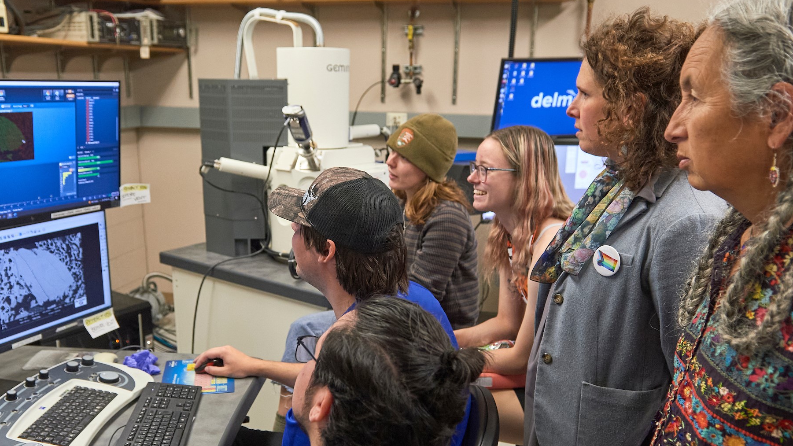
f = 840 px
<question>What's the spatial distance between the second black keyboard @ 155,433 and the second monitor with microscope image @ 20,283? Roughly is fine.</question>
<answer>Approximately 0.6 m.</answer>
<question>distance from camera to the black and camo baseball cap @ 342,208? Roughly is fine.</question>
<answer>Approximately 1.8 m.</answer>
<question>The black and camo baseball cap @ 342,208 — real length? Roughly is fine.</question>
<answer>Approximately 0.3 m.</answer>
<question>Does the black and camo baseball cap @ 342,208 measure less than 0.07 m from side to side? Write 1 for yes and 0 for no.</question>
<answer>0</answer>
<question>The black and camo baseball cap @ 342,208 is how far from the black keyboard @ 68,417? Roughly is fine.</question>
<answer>Approximately 0.7 m.</answer>
